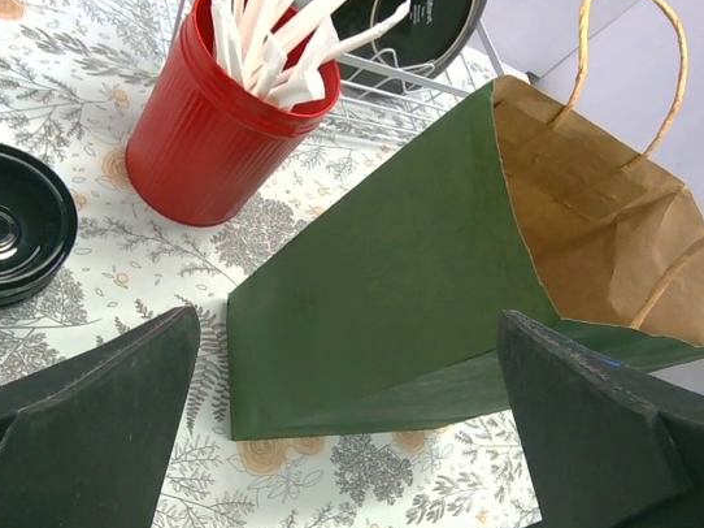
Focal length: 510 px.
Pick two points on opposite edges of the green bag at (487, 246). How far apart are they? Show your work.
Physical size ~ 33.5 cm
Endpoints: (228, 315), (690, 194)
Size in the image = sqrt((690 - 228)**2 + (315 - 194)**2) = 478 px
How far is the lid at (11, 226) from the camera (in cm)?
29.8
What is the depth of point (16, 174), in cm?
29.8
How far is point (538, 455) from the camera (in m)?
0.12
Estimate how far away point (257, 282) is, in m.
0.35
